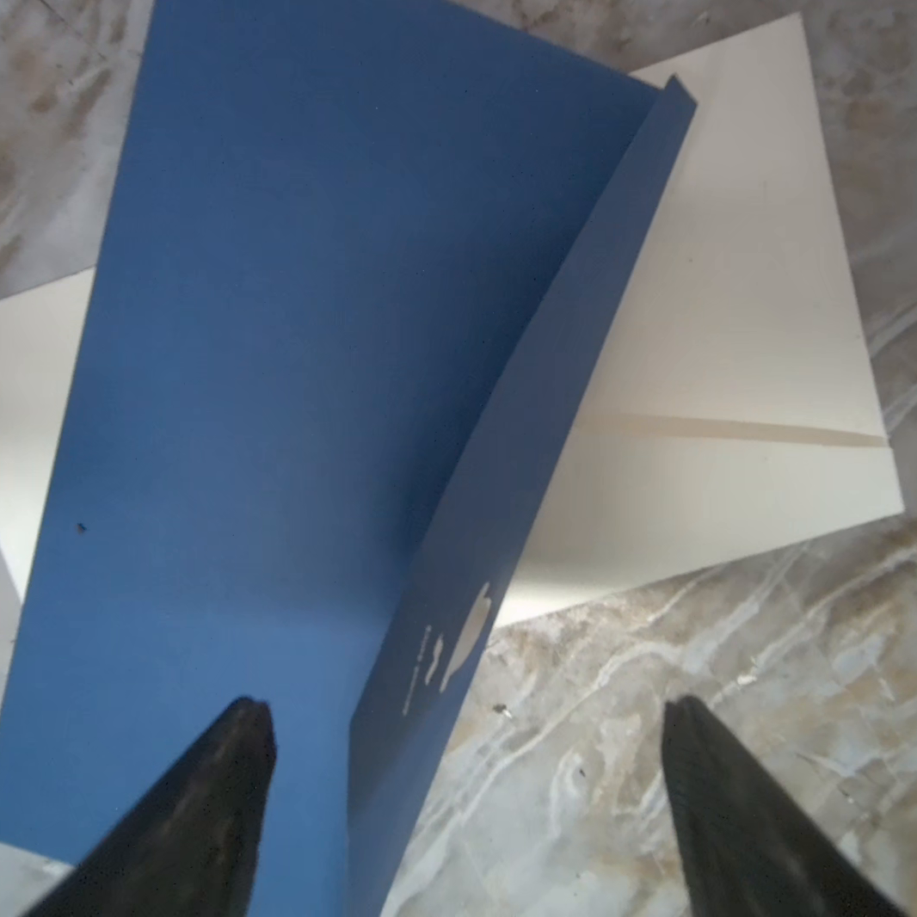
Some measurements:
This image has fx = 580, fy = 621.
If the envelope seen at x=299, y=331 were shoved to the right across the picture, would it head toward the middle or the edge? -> the middle
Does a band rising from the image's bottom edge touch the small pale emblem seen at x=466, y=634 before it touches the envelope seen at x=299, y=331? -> yes
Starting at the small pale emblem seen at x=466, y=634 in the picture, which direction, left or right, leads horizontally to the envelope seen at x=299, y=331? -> left
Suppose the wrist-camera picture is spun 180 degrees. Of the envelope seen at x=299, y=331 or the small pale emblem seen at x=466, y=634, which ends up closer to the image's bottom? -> the envelope
